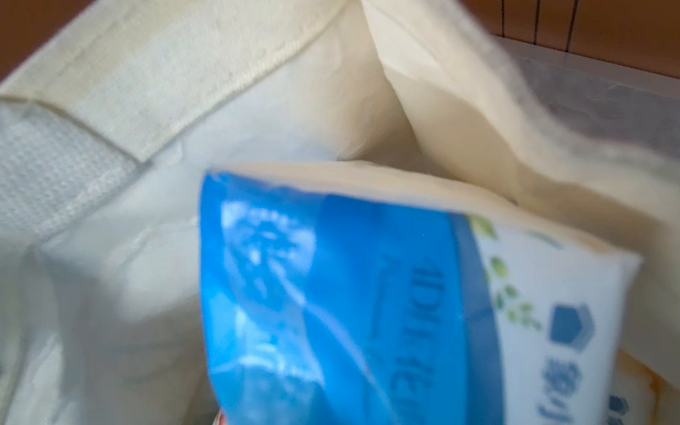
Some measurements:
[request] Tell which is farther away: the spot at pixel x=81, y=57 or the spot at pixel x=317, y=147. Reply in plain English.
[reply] As for the spot at pixel x=81, y=57 and the spot at pixel x=317, y=147, the farther away is the spot at pixel x=317, y=147.
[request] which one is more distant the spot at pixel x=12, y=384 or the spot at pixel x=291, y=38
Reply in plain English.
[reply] Between the spot at pixel x=12, y=384 and the spot at pixel x=291, y=38, the object deeper in the scene is the spot at pixel x=12, y=384.
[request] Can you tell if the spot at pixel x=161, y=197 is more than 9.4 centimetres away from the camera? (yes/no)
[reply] yes
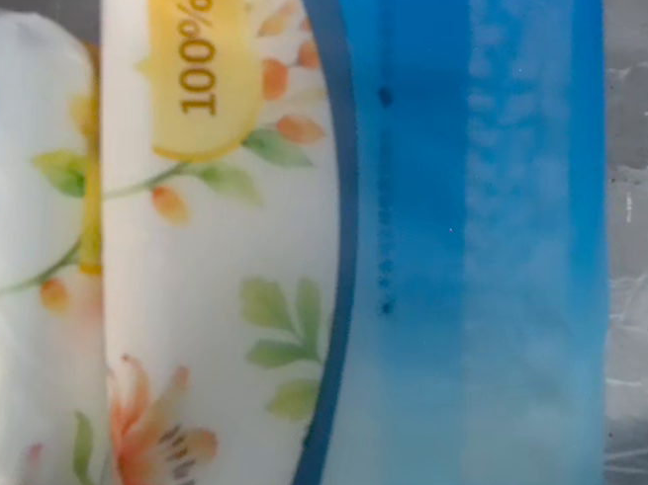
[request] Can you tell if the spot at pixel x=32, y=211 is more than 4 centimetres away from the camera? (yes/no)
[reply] yes
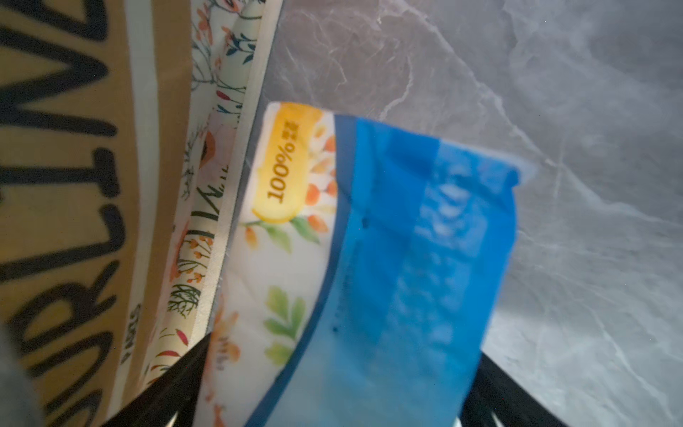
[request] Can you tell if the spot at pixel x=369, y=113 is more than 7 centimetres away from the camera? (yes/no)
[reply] yes
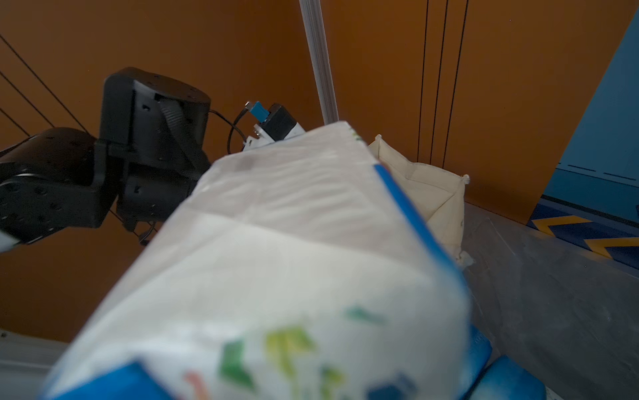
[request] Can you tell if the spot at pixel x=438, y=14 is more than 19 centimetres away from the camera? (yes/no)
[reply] yes
